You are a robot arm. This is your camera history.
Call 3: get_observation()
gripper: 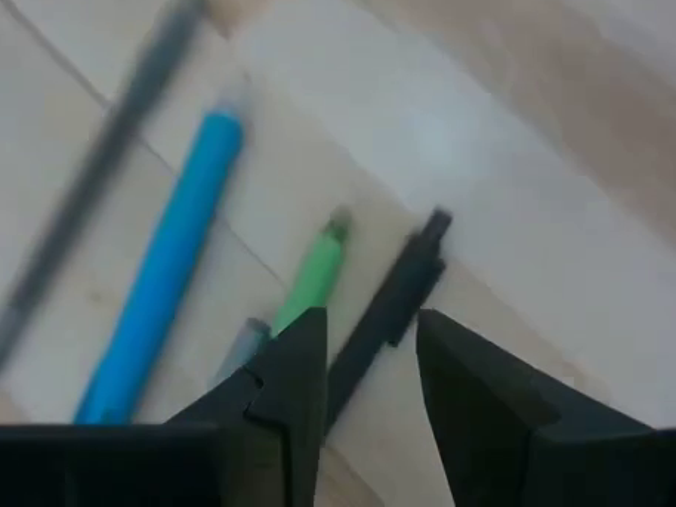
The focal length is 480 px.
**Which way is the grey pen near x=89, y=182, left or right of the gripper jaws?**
Left

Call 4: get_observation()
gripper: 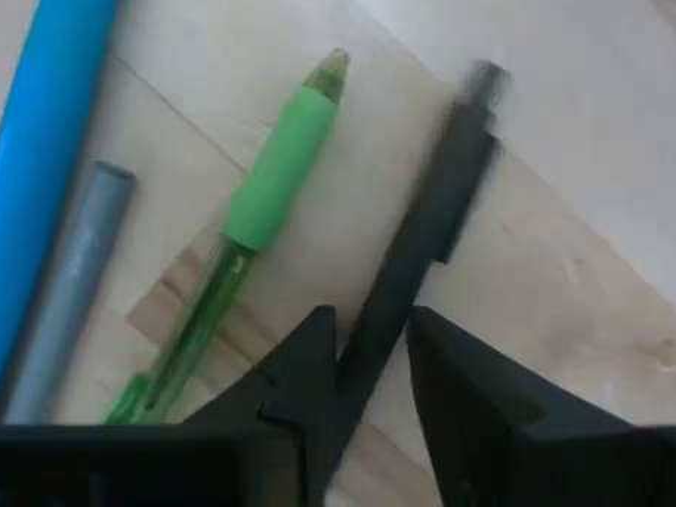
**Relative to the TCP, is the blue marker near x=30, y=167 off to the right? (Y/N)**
N

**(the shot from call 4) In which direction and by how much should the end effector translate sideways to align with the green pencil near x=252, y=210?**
1 in to the left

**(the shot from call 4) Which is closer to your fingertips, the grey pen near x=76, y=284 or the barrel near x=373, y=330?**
The barrel

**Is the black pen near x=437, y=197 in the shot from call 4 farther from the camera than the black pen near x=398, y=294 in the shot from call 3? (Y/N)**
N

